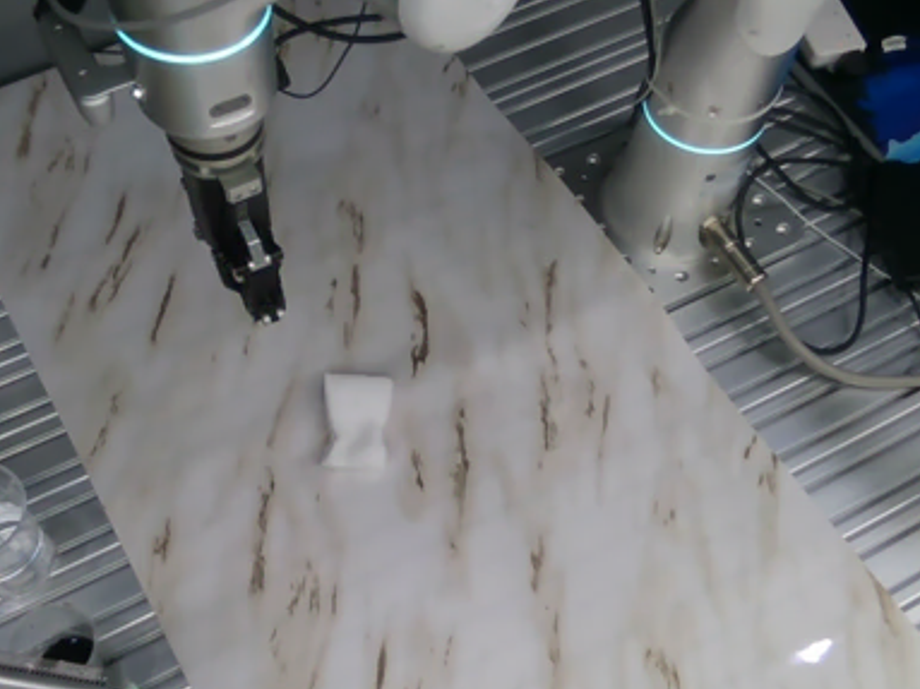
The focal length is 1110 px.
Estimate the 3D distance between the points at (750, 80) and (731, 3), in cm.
9.3
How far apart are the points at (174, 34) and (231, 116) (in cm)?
8.0
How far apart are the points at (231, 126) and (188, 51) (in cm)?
7.3
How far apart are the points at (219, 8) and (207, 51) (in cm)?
3.2
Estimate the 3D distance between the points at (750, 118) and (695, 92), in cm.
6.8
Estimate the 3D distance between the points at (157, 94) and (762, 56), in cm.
54.7
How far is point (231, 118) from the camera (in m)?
0.736
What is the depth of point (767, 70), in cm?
99.5
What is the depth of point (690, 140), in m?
1.073
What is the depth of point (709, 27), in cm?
96.4
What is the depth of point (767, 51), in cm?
96.9
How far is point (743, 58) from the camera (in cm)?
97.3
